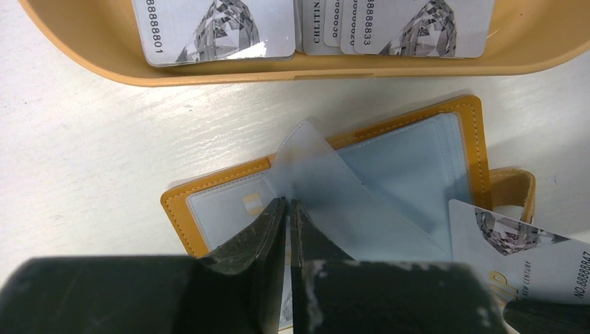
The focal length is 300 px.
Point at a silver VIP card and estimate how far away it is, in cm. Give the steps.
Pixel: (193, 30)
Opposite edges: (139, 33), (294, 33)
Span in the image = 294 − 139 = 155 px
Real span ≈ 5.5 cm
Depth = focal length × real span / span in the image = 300 × 5.5 / 155 = 10.6 cm
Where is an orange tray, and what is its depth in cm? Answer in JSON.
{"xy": [539, 28], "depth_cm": 11.6}
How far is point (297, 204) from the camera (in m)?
0.131
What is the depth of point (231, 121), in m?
0.143
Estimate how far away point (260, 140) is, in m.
0.146
